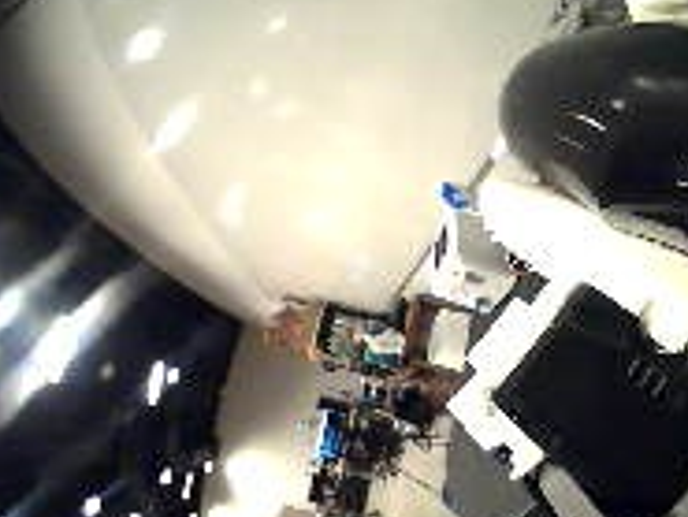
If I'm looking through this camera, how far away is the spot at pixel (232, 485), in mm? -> roughly 4725 mm
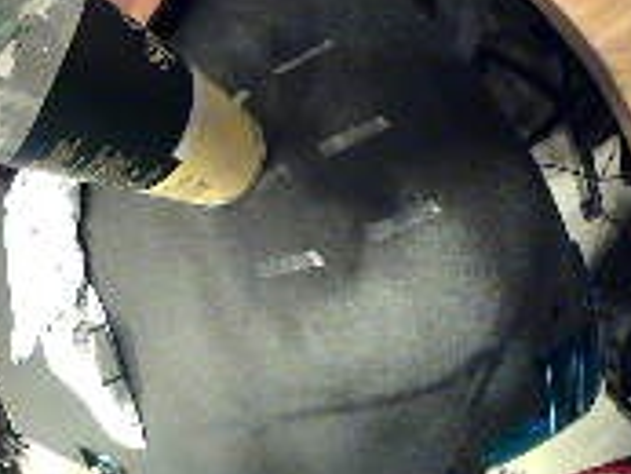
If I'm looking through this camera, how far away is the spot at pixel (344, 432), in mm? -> roughly 175 mm
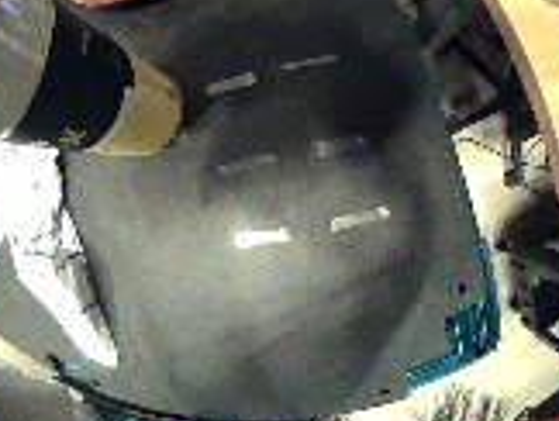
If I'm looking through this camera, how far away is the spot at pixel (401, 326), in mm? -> roughly 224 mm
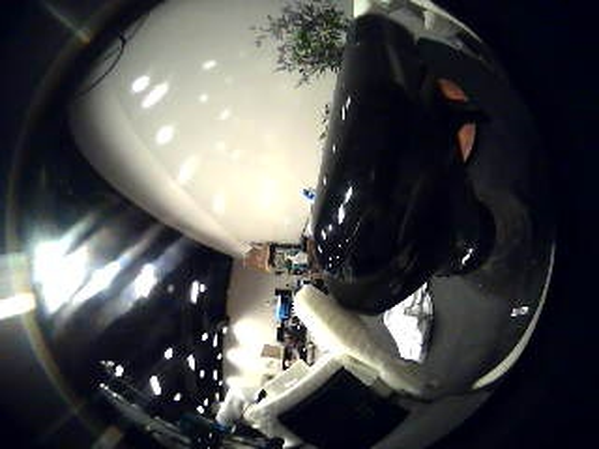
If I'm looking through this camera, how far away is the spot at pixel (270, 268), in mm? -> roughly 2580 mm
